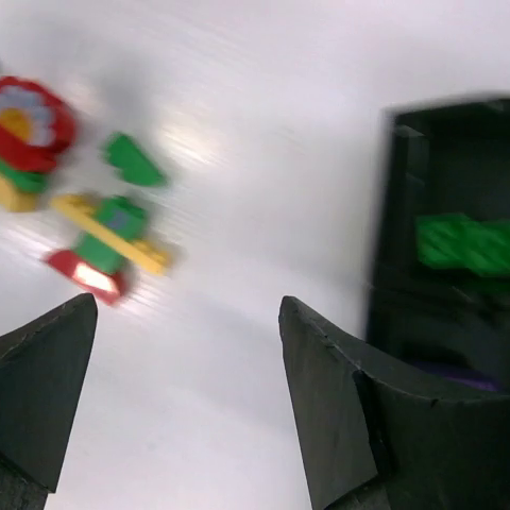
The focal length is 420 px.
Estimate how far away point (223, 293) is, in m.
0.33
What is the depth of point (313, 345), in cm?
10.1
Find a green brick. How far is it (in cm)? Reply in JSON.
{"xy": [473, 243], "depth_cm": 28.4}
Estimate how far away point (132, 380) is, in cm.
34.8
